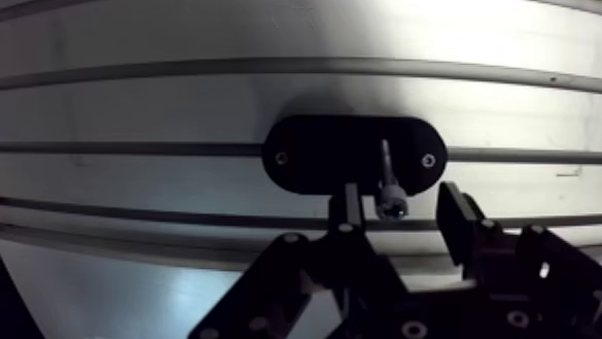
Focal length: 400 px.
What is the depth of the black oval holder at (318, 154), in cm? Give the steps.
True size ≈ 10.5 cm
Edges: (261, 154), (448, 156)
Size in the image = √((448 - 261)² + (156 - 154)²) = 187 px
Depth = focal length × true size / size in the image = 400 × 10.5 / 187 = 22.5 cm
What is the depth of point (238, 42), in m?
0.202
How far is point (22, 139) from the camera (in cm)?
22.7
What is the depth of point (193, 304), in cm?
26.9
